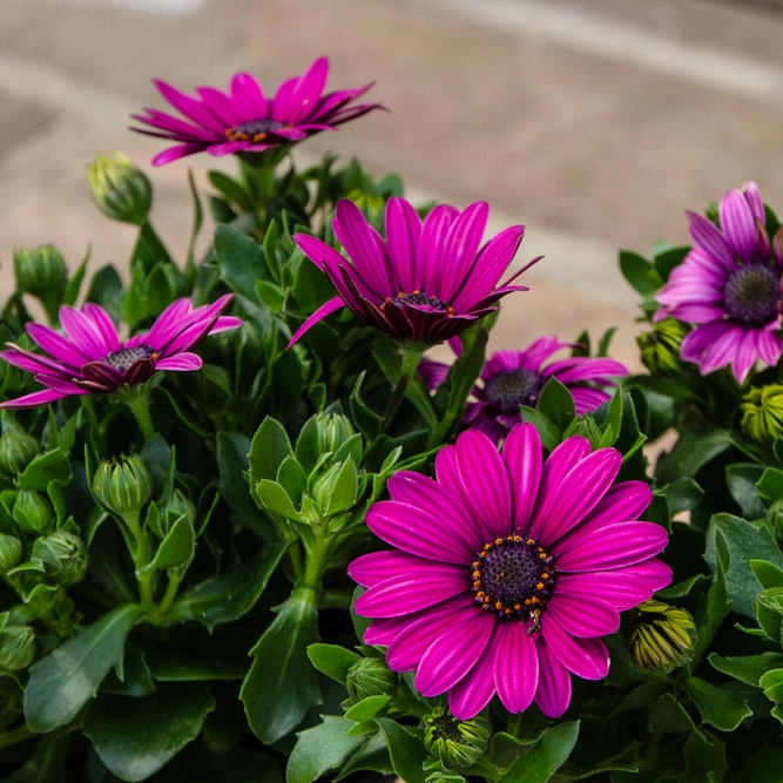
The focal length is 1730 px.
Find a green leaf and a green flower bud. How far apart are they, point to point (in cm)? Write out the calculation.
Green leaf: at (283, 670), depth ≈ 35.1 cm
Green flower bud: at (661, 636), depth ≈ 31.9 cm
Difference across the image ≈ 7.3 cm
Depth difference = 35.1 - 31.9 = 3.2 cm
Straight-line distance = √(difference across the image² + depth difference²) = √(7.3² + 3.2²) = 8.0 cm
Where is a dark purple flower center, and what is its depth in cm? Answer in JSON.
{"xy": [513, 578], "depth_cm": 31.9}
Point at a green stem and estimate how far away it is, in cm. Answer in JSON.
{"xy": [402, 382], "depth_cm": 35.5}
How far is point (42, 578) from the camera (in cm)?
34.1
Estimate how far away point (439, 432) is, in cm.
36.9
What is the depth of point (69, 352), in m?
0.36
